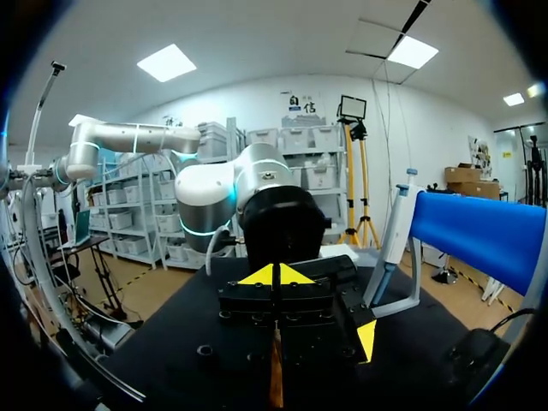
range to the point at (160, 120) - 7.8 ft.
camera depth of the point at (272, 121) - 7.4 ft.
the point at (186, 313) distance from viewpoint - 1.1 ft.
the point at (235, 85) range from camera - 7.4 ft.
the point at (159, 211) camera distance - 7.7 ft.
